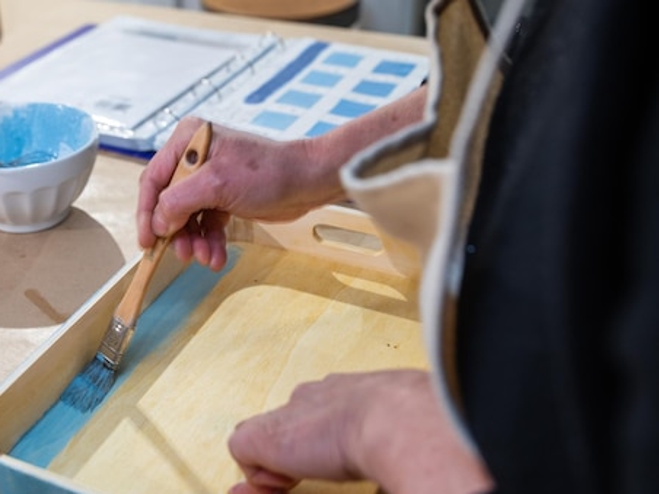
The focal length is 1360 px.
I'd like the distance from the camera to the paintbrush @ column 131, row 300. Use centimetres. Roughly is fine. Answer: 95 centimetres.
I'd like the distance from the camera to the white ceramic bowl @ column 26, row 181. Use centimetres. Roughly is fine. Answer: 105 centimetres.
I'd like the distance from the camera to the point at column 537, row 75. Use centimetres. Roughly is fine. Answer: 76 centimetres.
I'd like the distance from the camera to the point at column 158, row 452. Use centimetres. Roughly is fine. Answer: 89 centimetres.
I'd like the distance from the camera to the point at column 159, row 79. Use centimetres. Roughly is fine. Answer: 130 centimetres.
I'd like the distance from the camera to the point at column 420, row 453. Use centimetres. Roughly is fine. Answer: 76 centimetres.
